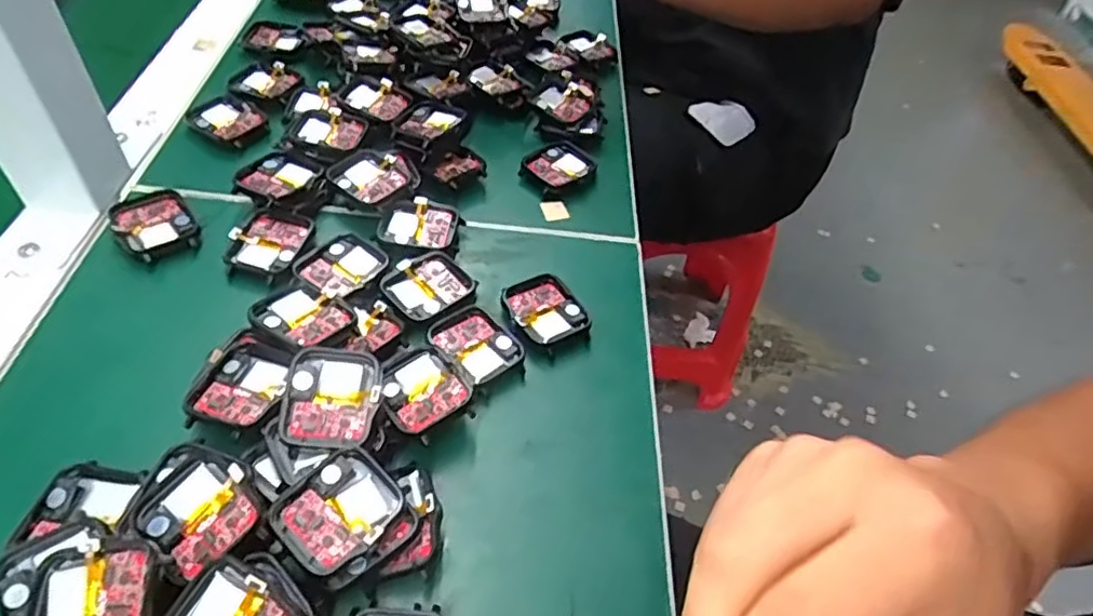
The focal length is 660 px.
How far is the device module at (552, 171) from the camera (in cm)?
43.2
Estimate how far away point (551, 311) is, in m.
0.34
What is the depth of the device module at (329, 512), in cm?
24.9
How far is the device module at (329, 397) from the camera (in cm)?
27.6
